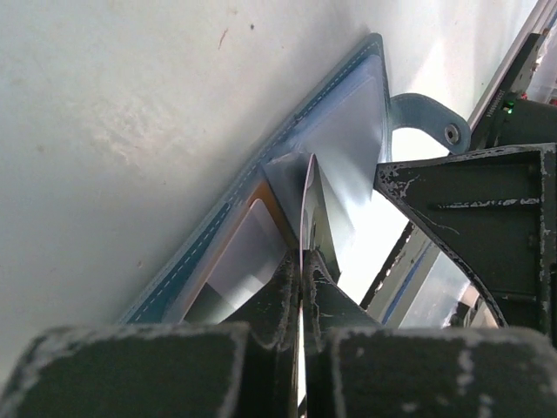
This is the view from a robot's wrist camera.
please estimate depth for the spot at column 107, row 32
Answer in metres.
0.085 m.

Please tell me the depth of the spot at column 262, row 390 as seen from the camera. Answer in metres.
0.047 m.

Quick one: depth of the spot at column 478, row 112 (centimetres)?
32.8 cm.

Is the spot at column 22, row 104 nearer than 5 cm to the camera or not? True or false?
False.

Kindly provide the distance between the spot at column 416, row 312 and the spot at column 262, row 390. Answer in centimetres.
43.5 cm.

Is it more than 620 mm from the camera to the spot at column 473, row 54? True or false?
False.

